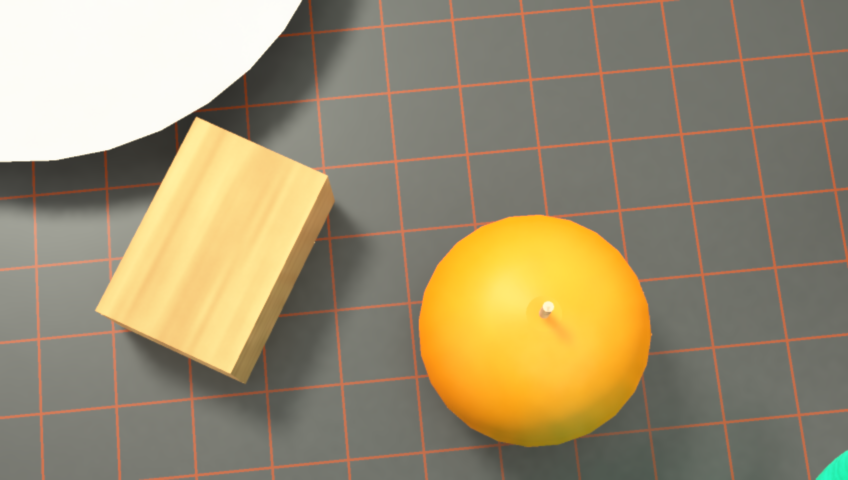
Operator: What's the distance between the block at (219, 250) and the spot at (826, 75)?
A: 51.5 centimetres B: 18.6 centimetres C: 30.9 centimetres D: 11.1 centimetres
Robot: B
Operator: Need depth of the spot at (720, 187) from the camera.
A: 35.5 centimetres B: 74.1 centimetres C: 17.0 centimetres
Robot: A
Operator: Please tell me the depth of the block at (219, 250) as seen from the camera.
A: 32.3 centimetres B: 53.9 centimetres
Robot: A
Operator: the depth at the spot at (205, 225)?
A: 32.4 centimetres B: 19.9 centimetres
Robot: A
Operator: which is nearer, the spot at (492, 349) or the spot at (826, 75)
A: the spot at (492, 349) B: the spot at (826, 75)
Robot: A
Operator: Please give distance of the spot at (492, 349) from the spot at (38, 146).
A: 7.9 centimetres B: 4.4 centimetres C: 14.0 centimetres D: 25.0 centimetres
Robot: C
